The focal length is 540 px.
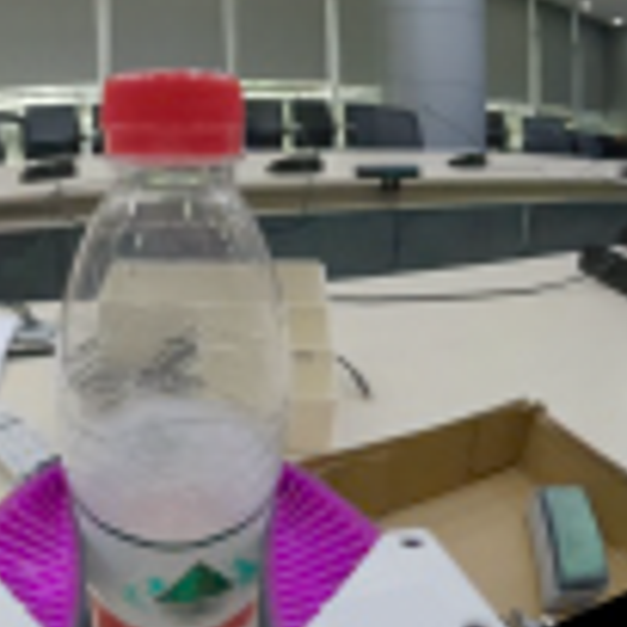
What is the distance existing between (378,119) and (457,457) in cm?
328.7

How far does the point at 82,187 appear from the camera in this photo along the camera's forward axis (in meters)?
1.593

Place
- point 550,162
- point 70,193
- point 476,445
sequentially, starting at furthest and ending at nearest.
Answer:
1. point 550,162
2. point 70,193
3. point 476,445

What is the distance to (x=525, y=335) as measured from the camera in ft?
2.346

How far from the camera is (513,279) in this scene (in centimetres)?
93.1

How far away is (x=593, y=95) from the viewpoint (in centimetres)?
794.5

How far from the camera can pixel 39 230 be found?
1.579 meters

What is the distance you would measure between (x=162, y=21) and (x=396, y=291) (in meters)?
4.959

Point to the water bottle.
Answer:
(175, 396)

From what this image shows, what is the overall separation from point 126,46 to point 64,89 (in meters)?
0.755

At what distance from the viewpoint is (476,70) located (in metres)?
4.017

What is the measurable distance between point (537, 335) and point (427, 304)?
17.9 cm

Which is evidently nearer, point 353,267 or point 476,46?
point 353,267

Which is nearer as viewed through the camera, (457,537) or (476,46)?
(457,537)

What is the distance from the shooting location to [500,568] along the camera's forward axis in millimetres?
334

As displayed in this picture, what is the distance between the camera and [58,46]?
13.579 feet

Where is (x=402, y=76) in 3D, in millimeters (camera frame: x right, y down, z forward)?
(826, -1906, 4136)

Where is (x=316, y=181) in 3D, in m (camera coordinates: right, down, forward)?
(0.020, -0.458, 1.854)
